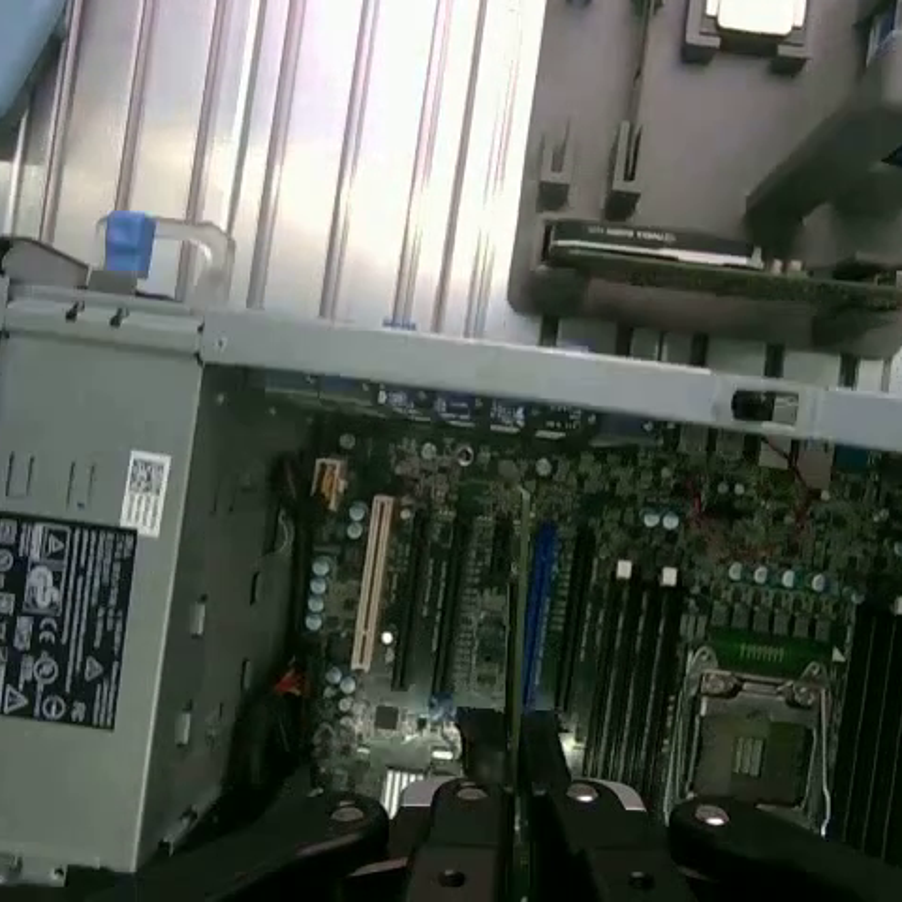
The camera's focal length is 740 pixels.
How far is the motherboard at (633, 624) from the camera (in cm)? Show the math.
True size ≈ 27.7 cm
Opposite edges: (304, 590), (852, 648)
Size in the image = √((852 − 304)² + (648 − 590)²) = 551 px
Depth = focal length × true size / size in the image = 740 × 27.7 / 551 = 37.2 cm
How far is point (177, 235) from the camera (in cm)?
26.4
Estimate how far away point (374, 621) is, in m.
0.362
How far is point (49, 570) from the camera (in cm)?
23.1
